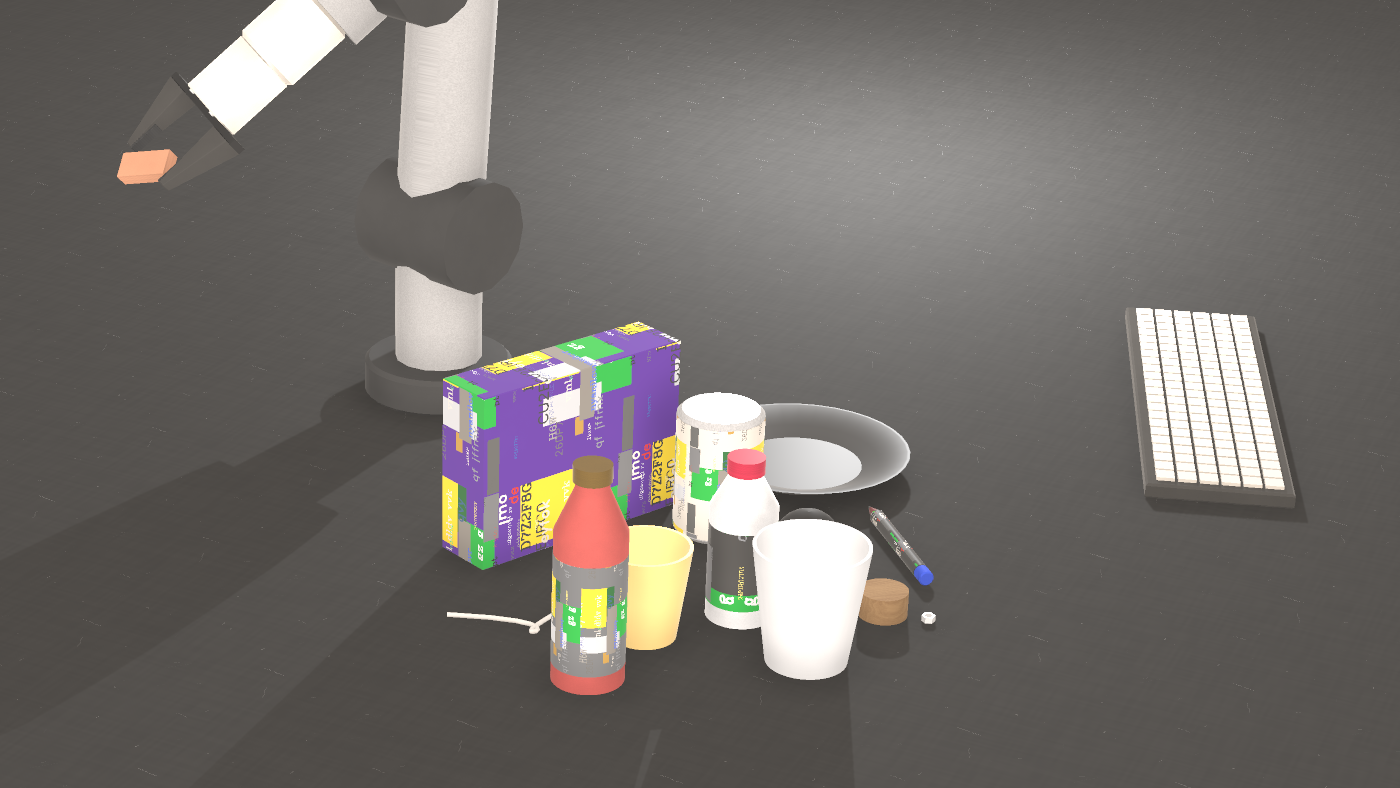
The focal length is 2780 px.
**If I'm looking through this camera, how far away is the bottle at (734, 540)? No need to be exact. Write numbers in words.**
two hundred fifteen centimetres

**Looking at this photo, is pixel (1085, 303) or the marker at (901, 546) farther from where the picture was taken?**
pixel (1085, 303)

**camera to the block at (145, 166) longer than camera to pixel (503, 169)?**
no

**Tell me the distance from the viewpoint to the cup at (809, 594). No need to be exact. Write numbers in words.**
two hundred seven centimetres

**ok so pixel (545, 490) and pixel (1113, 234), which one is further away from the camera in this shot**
pixel (1113, 234)

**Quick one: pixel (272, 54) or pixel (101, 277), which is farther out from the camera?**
pixel (101, 277)

